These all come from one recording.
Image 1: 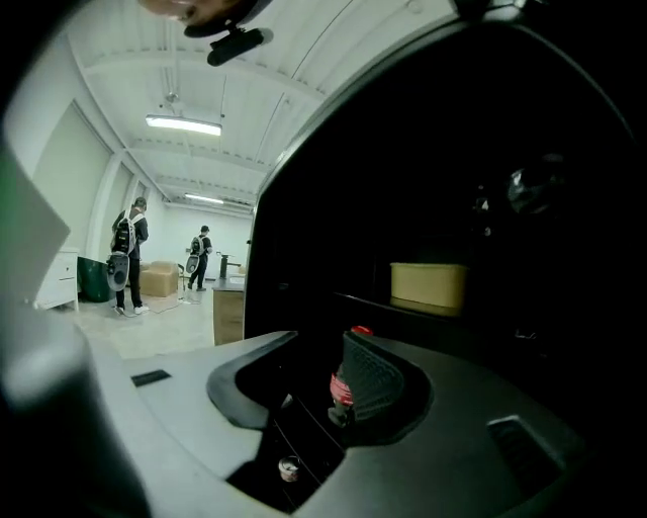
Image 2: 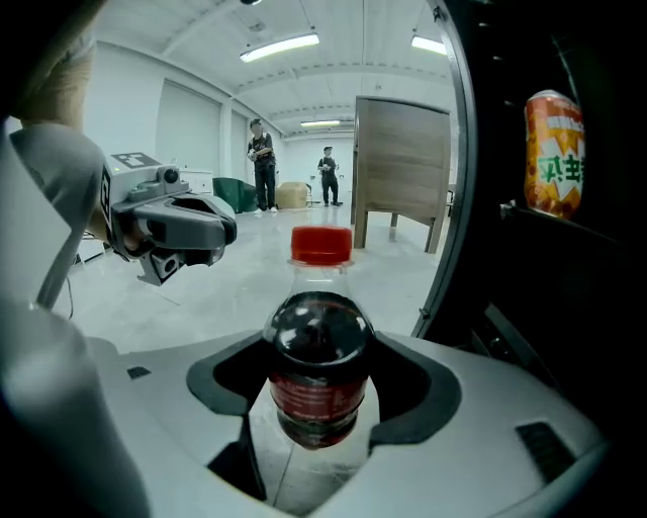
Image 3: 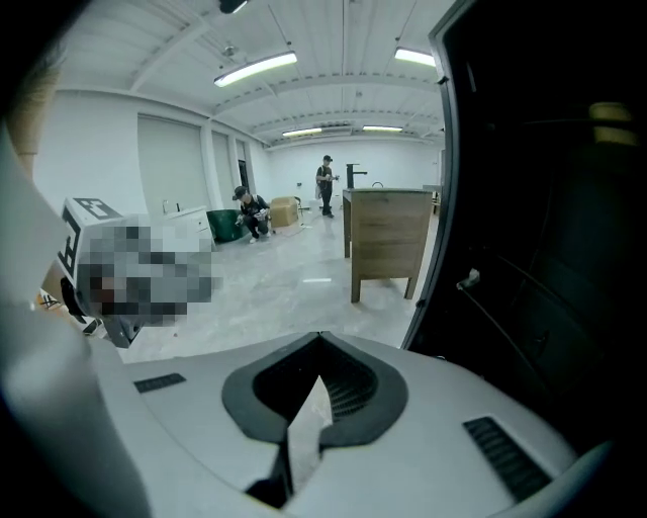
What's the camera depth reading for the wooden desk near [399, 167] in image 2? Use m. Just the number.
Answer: 0.6
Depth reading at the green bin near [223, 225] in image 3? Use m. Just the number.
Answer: 2.3
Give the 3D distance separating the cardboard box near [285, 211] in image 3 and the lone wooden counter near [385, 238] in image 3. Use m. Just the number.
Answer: 2.7
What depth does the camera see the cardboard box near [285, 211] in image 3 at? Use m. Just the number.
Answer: 3.1
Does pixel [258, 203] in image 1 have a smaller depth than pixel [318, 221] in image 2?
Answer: Yes.
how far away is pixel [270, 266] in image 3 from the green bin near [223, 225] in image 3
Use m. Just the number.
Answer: 1.5
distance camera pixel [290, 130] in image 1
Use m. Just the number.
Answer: 2.0
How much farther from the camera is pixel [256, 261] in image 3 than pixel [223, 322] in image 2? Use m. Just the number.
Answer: 1.4
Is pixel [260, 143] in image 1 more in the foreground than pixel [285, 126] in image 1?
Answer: No.
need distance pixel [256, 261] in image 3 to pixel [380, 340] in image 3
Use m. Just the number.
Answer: 1.5
